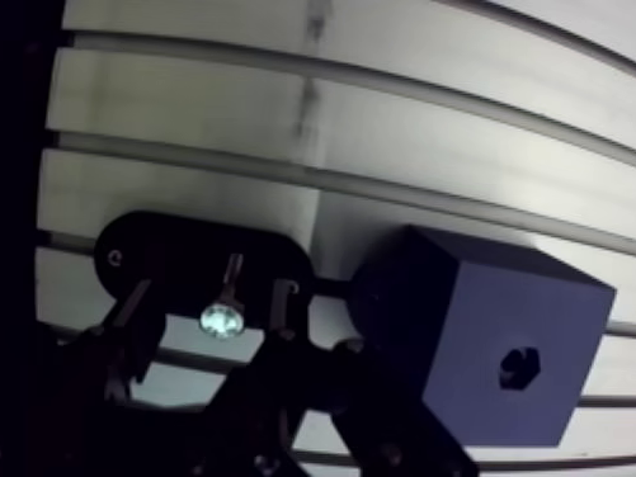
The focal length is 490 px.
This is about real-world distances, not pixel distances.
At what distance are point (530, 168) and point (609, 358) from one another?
0.442 ft

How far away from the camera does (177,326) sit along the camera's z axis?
23.0 cm

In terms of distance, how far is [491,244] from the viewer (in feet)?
0.70

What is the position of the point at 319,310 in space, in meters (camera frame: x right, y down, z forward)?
(0.001, 0.035, 0.234)

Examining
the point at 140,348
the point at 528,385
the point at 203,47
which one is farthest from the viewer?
the point at 203,47

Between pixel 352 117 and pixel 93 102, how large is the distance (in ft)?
0.40

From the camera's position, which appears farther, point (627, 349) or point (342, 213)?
point (627, 349)

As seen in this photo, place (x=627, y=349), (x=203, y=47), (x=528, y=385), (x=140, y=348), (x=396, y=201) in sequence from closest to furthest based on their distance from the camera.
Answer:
(x=140, y=348) → (x=528, y=385) → (x=203, y=47) → (x=396, y=201) → (x=627, y=349)

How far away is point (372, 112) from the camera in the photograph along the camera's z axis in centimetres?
21.6

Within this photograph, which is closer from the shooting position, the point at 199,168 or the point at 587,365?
the point at 587,365

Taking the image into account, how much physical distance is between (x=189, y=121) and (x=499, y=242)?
15.7cm

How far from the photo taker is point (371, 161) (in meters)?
0.22

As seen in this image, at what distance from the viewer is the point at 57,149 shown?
0.21 metres

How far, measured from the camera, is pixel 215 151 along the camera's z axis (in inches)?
8.55

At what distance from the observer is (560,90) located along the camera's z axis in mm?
220

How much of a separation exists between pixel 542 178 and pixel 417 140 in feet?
0.23

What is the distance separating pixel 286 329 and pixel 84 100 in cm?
15.2

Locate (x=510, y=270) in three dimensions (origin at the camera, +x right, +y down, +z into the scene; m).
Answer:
(0.068, 0.011, 0.163)

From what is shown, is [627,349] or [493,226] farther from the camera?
[627,349]

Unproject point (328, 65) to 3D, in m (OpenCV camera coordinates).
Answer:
(0.005, -0.080, 0.215)

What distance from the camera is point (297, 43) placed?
8.16 inches

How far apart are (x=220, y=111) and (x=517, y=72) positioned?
5.70 inches

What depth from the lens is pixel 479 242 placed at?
21.2 cm
